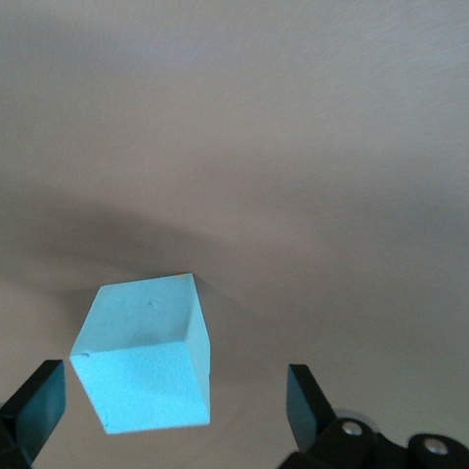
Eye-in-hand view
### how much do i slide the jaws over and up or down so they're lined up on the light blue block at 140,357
0.018 m left, then 0.006 m up

